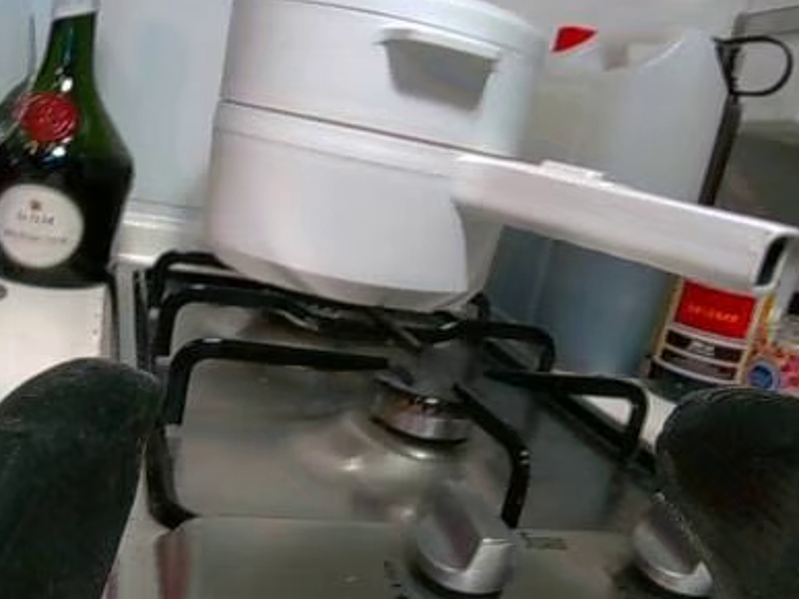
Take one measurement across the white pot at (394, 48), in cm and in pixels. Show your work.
Actual size ≈ 17.8 cm
Opposite edges: (232, 16), (535, 77)
Size in pixels = √((535 − 232)² + (77 − 16)²) = 309 px
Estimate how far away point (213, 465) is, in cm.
32.5
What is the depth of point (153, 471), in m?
0.298
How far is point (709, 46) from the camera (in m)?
0.562
